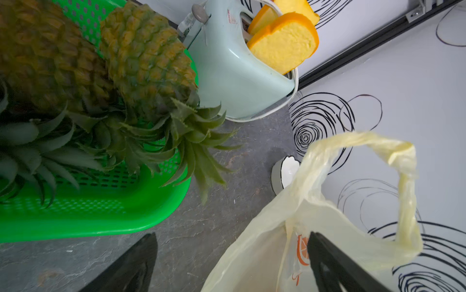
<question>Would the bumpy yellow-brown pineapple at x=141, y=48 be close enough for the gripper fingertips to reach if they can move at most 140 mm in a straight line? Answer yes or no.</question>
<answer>No</answer>
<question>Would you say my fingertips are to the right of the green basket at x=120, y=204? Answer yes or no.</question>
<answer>Yes</answer>
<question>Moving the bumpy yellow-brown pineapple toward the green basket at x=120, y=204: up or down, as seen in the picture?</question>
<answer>down</answer>
